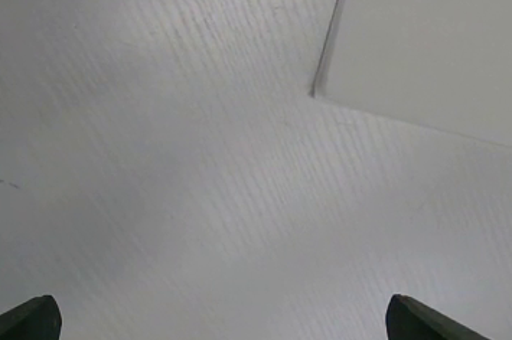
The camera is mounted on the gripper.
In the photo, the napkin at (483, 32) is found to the right of the gripper.
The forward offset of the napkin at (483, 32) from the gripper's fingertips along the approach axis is 7.3 inches.
